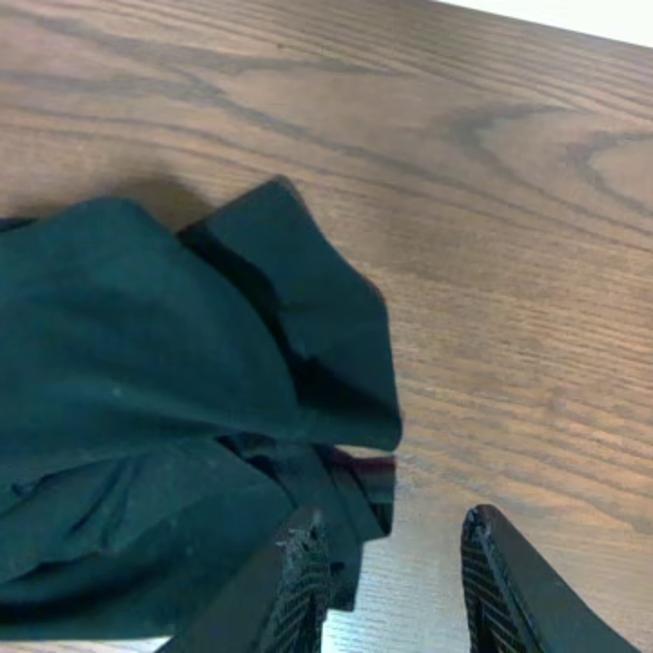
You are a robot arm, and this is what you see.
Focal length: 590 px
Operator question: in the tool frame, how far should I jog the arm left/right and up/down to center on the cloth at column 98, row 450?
0.157 meters to the left, then 0.123 meters down
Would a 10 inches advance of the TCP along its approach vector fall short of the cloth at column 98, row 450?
No
